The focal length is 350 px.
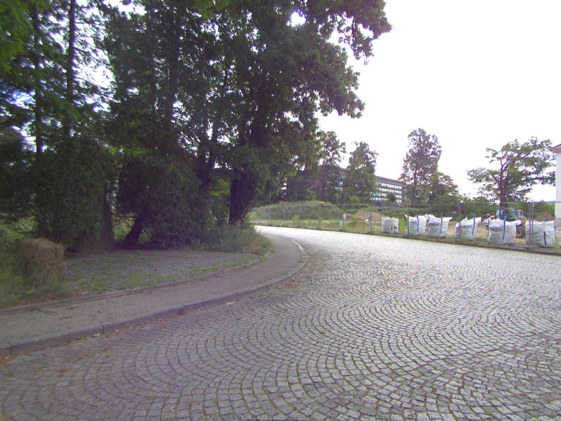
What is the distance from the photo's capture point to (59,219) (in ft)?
29.6

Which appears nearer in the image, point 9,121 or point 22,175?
point 9,121

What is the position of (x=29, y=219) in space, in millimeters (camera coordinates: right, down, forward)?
(-6598, 228, 9129)

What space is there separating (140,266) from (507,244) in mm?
15695

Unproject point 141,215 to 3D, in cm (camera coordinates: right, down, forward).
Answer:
(-476, 15, 1189)

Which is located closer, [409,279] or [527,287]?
[527,287]

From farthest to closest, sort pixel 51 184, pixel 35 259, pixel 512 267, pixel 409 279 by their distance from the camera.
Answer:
pixel 512 267
pixel 51 184
pixel 409 279
pixel 35 259

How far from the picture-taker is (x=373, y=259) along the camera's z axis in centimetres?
1099

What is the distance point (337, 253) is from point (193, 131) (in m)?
7.16

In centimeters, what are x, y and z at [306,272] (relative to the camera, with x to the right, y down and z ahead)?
(71, 159, 926)

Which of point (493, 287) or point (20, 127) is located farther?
point (20, 127)

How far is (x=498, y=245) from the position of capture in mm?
16043

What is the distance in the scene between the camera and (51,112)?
813cm

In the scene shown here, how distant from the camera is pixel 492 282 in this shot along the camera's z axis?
750 cm

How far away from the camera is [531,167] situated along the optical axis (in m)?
67.7

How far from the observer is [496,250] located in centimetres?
1375

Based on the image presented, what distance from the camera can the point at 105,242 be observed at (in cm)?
1196

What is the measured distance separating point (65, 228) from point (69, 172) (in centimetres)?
143

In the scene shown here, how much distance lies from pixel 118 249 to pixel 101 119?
4.03 m

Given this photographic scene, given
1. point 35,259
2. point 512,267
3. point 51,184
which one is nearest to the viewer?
point 35,259

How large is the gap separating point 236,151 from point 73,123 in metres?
6.71

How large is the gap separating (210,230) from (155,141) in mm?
3972

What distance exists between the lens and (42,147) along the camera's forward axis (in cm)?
908
